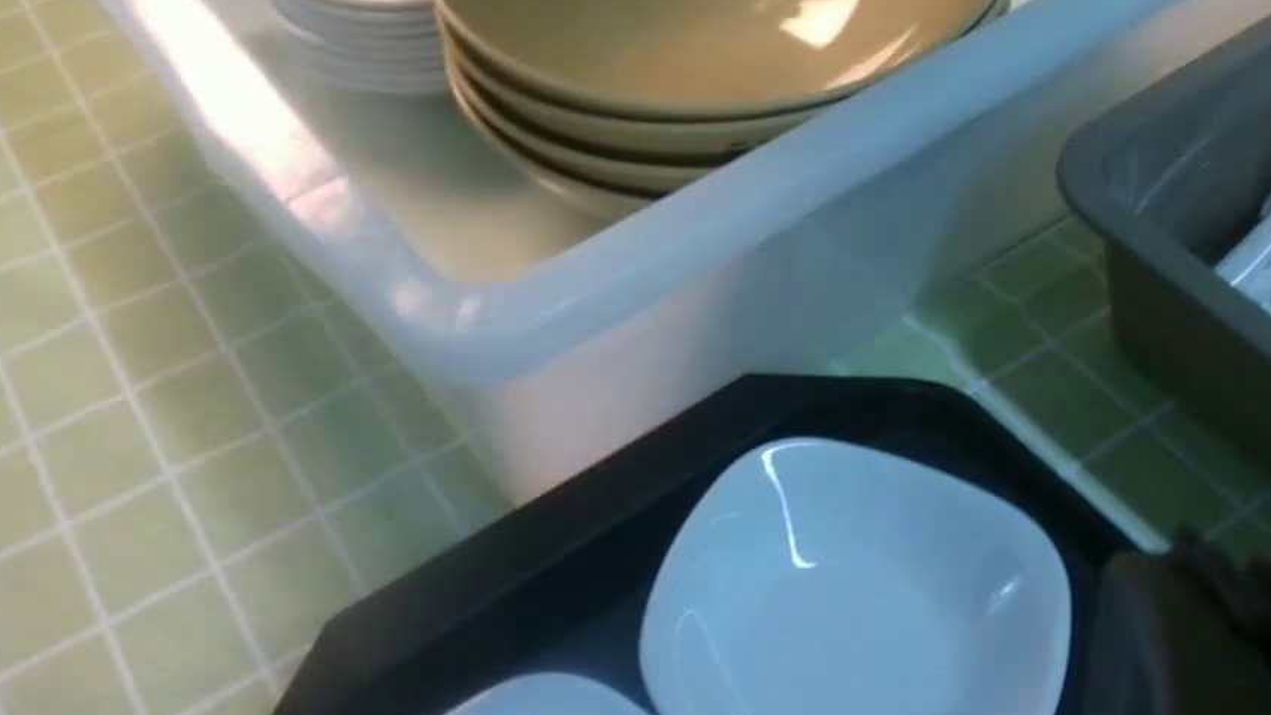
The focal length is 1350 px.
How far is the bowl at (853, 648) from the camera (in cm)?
42.4
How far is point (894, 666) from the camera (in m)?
0.44
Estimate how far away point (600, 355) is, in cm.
42.7
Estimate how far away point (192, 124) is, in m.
0.46
